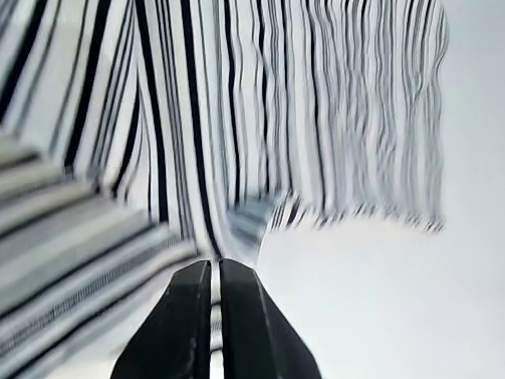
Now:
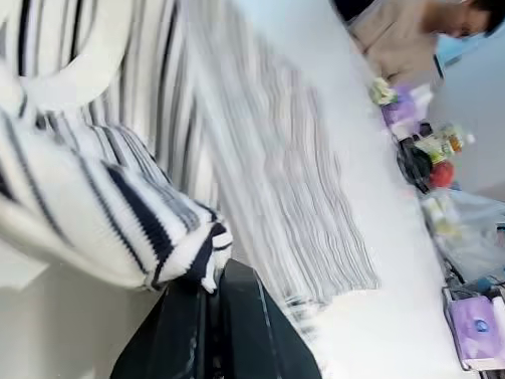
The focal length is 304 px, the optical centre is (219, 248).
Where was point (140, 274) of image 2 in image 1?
moved
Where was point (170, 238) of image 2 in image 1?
moved
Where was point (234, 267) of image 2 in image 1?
on the gripper
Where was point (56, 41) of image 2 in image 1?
out of view
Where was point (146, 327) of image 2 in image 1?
on the gripper
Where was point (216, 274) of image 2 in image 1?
moved
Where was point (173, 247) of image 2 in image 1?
moved
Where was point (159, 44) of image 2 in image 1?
out of view
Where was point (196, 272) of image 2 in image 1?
moved
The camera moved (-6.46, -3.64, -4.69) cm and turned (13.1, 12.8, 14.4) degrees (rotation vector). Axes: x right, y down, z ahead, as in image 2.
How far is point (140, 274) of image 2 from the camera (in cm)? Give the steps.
Same point in image 1: it moved, so can't triangulate
Estimated depth ≈ 7.2 cm
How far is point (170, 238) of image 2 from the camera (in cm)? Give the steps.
Same point in image 1: it moved, so can't triangulate
Estimated depth ≈ 6.9 cm
